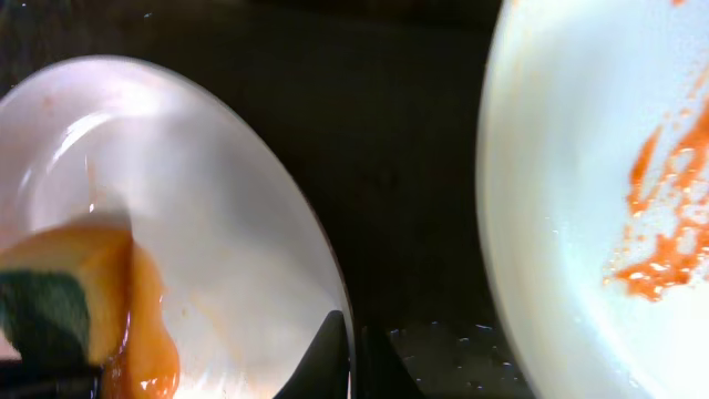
The distance from the camera to the surface at (172, 142) exceeds that to the surface at (567, 194) by 1.9 in.
The distance from the camera to the surface at (204, 309) exceeds that to the surface at (439, 306) by 1.2 in.
The depth at the surface at (641, 96) is 2.9 in.
From the viewpoint of this photo, the surface at (374, 329) is 3.2 in away.
The surface at (574, 357) sits 3.4 in from the camera.
As the crow flies, the surface at (374, 329) to the surface at (204, 309) is 3.1 in.
